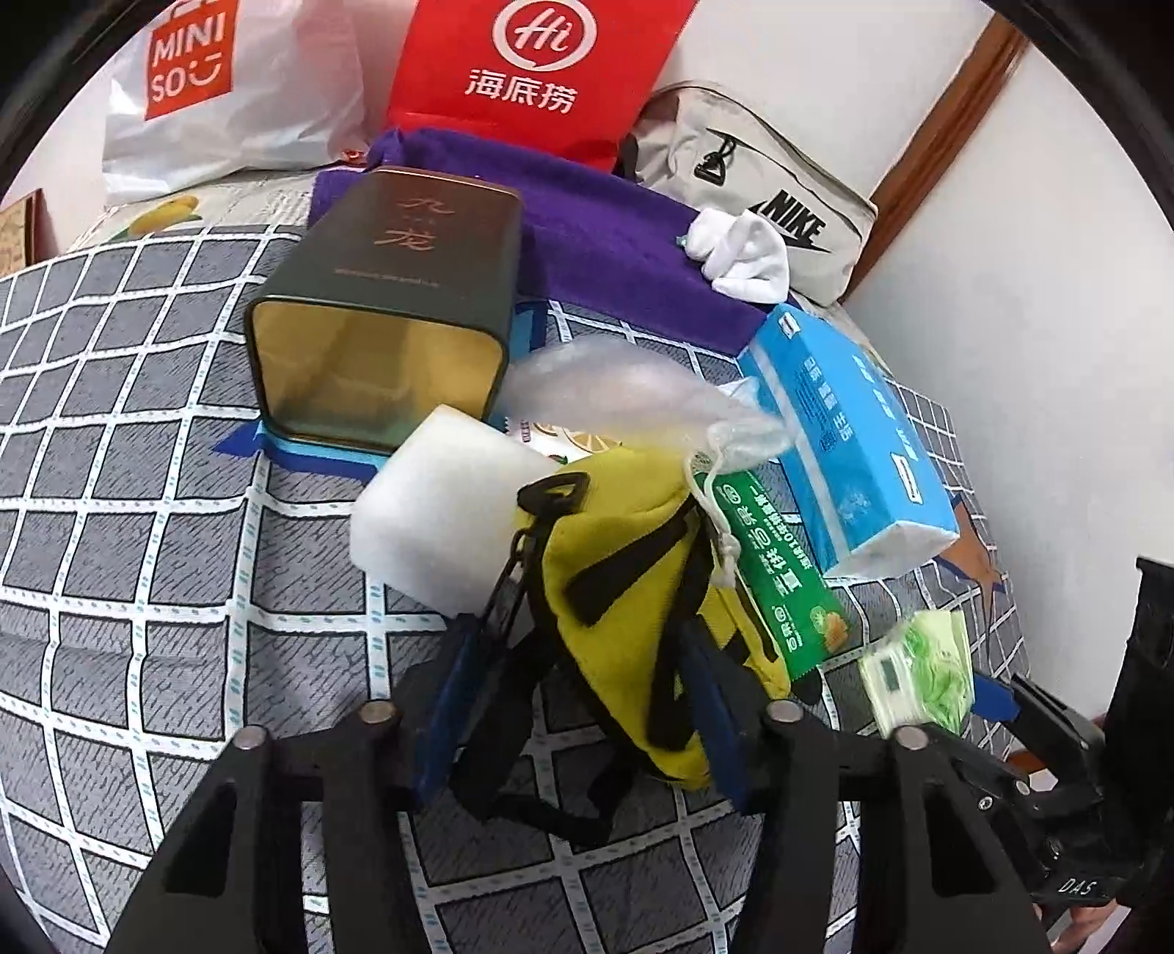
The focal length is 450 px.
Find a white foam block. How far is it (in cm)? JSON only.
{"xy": [434, 518], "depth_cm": 10.6}
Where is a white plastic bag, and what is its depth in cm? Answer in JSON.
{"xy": [633, 395], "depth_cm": 18.8}
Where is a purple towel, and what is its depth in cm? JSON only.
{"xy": [625, 220], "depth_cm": 34.8}
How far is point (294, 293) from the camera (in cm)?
9.2
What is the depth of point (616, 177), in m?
0.335
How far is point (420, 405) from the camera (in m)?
0.132
